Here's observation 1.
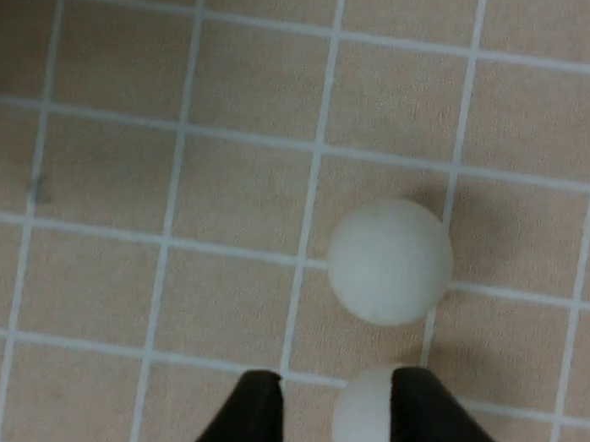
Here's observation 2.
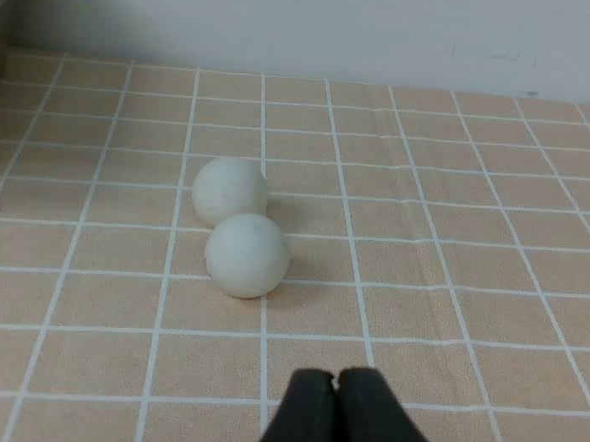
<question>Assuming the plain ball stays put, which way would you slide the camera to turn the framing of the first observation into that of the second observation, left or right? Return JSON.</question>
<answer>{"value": "right"}</answer>
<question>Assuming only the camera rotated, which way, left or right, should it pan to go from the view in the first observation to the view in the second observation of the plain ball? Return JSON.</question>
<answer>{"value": "right"}</answer>
